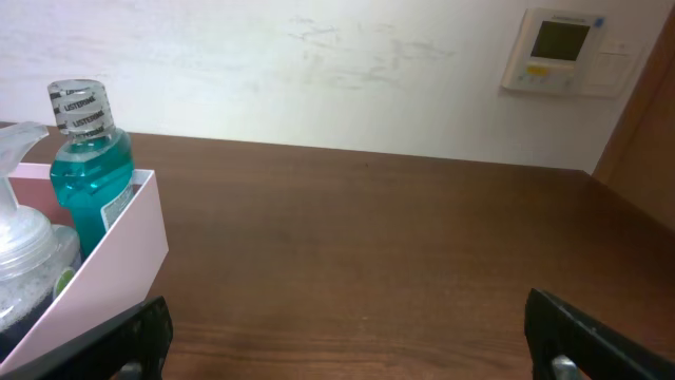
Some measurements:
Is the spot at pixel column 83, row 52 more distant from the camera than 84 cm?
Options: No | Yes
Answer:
No
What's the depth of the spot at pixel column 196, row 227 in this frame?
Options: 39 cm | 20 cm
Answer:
39 cm
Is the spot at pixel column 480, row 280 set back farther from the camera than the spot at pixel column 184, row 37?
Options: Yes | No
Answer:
No
